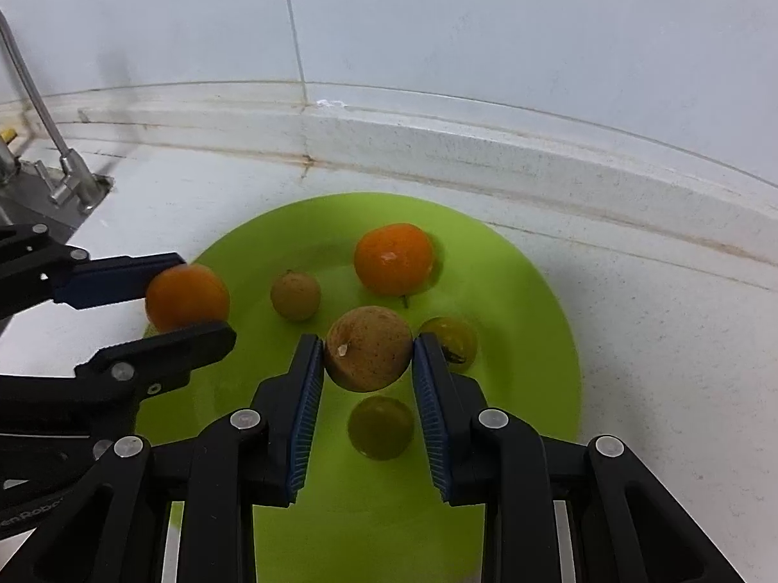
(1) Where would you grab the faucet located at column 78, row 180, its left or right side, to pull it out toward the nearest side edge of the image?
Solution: left
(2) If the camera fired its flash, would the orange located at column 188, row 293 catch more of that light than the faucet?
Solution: yes
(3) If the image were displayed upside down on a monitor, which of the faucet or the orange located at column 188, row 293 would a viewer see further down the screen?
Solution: the faucet
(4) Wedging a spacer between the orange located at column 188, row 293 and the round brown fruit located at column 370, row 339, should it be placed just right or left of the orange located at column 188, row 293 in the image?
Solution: right
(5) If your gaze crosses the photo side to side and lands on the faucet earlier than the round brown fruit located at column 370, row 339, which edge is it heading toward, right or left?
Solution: right
